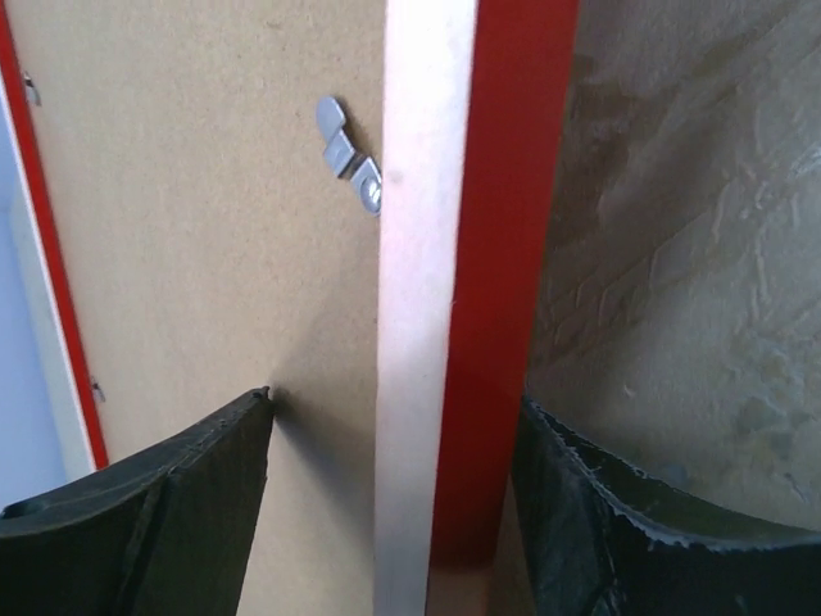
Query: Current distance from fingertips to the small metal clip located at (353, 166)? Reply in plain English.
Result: About 6.6 cm straight-line.
